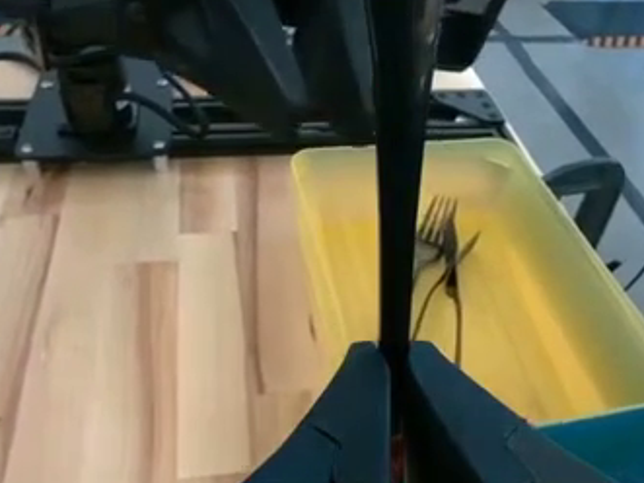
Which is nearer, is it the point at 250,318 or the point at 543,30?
the point at 250,318

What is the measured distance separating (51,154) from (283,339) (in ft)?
0.857

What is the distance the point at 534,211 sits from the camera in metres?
0.504

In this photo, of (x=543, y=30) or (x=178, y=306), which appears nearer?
(x=178, y=306)

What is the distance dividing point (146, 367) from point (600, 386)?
29.3 centimetres

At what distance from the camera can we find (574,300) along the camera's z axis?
444mm

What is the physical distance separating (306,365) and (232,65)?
280 millimetres

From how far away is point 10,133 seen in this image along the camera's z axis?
1.794 feet

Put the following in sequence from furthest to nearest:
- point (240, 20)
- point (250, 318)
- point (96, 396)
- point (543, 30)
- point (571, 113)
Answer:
point (543, 30), point (571, 113), point (250, 318), point (96, 396), point (240, 20)

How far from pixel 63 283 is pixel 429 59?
42.0 centimetres

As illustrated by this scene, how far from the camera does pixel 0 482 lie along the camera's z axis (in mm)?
341

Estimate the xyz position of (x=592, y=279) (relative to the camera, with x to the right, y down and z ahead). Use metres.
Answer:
(0.189, 0.027, 0.431)

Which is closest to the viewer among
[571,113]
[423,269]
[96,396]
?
[96,396]

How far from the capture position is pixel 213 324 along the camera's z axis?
0.432 meters

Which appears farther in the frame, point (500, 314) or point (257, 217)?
point (257, 217)

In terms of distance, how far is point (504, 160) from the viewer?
0.517 m

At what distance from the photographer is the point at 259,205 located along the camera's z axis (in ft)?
1.735

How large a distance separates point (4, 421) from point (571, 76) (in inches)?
99.67

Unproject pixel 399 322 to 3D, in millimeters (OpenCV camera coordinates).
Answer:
(12, 13, 97)

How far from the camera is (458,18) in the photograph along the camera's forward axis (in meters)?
0.236

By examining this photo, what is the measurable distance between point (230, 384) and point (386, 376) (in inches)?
12.71

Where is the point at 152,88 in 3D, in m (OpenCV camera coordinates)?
(-0.158, -0.143, 0.596)

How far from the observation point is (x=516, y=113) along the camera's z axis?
2243 millimetres
